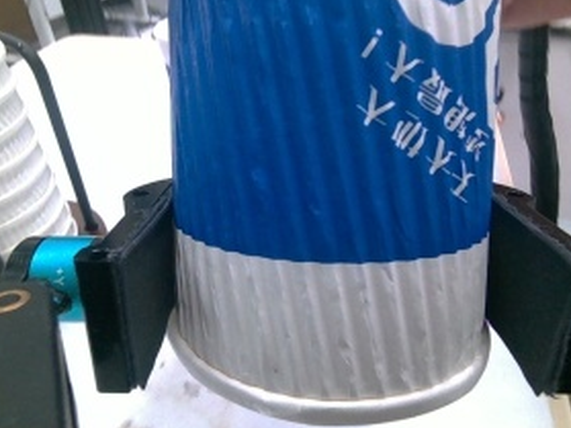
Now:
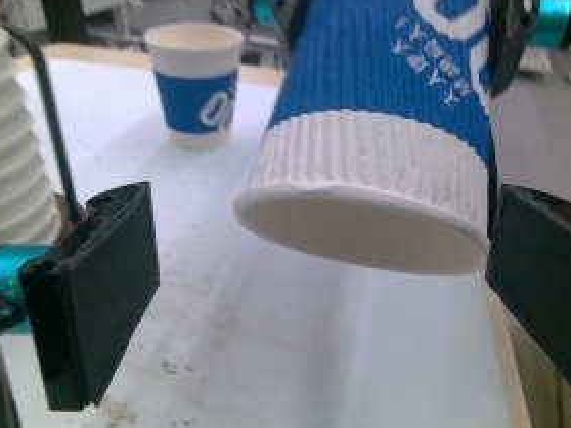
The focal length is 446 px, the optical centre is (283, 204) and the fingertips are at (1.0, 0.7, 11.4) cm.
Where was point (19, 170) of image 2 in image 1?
[29, 188]
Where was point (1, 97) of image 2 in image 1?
[2, 114]
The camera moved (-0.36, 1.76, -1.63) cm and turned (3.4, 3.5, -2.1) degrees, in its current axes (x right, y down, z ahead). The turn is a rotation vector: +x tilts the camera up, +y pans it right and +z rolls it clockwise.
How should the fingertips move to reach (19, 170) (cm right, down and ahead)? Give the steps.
Same point in image 1: (29, 188)
Lens distortion: small
With the camera's turn undone = (29, 188) rotated by (-3.4, -3.5, 2.1) degrees = (-8, 204)
Disparity in y = 204 − 170 = 34 px
Pixels from centre = 204 − 204 = 0 px
Depth = (focal length × move down − pixels from centre × move ahead) ÷ disparity = (446 × 1.76 − 0 × (-1.63)) ÷ 34 = (784.96 − 0) ÷ 34 = 784.96 ÷ 34 = 23.1 cm
Right of the camera = (x − centre x) × depth ÷ focal length = (19 − 283) × 23.1 ÷ 446 = -13.7 cm
Down from the camera = (y − centre y) × depth ÷ focal length = (170 − 204) × 23.1 ÷ 446 = -1.8 cm
From the fingertips = (right, down, depth) − fingertips = (-13.7, -1.8, 23.1) − (1.0, 0.7, 11.4) = (-14.7, -2.5, 11.7) cm
Would closing now pinch that exact spot? no
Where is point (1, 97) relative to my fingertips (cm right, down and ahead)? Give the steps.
Same point in image 1: (2, 114)
Lens distortion: small
With the camera's turn undone = (2, 114) rotated by (-3.4, -3.5, 2.1) degrees = (-31, 127)
Disparity in x = -31 − 1 = -32 px
Pixels from centre = -31 − 283 = -314 px
Depth = (focal length × move right − pixels from centre × move ahead) ÷ disparity = (446 × (-0.36) − (-314) × (-1.63)) ÷ (-32) = (-160.56 − 511.82) ÷ (-32) = -672.38 ÷ (-32) = 21.0 cm
Right of the camera = (x − centre x) × depth ÷ focal length = (1 − 283) × 21.0 ÷ 446 = -13.3 cm
Down from the camera = (y − centre y) × depth ÷ focal length = (97 − 204) × 21.0 ÷ 446 = -5.0 cm
From the fingertips = (right, down, depth) − fingertips = (-13.3, -5.0, 21.0) − (1.0, 0.7, 11.4) = (-14.3, -5.7, 9.6) cm
Would closing now pinch that exact spot? no
